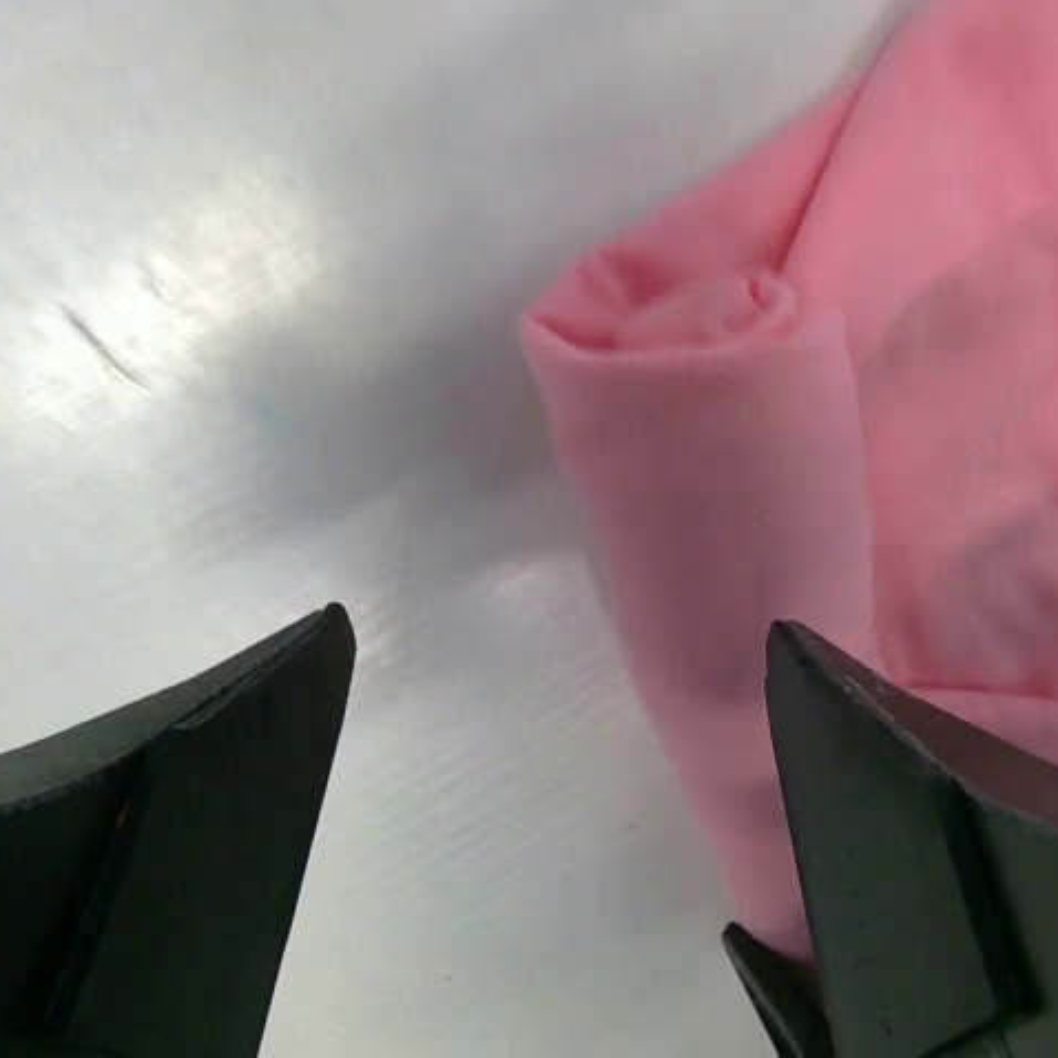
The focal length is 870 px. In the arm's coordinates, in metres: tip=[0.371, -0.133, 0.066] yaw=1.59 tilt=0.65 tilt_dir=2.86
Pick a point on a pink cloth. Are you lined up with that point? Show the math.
Pink cloth: pixel (762, 410)
Going straight down, the gripper lands at: (515, 548)
Offset right in the image ≈ 0.043 m
Offset up in the image ≈ 0.036 m
Image right, in the arm's axes = (cos(yaw), sin(yaw)) = (cos(1.59), sin(1.59)) = (-0.019, 1.000)
Image up, in the arm's axes = (-sin(yaw), cos(yaw)) = (-1.000, -0.019)
Move = offset right × image right + offset up × image up = 0.043 × (-0.019, 1.000) + 0.036 × (-1.000, -0.019) = (-0.037, 0.042) m
Goal = tip + move = (0.371, -0.133) + (-0.037, 0.042) = (0.334, -0.091) m
Length of the move = √((-0.037)² + 0.042²) = 0.056 m
Lined up (within 0.02 m)? 0.056 ≥ 0.02, so no
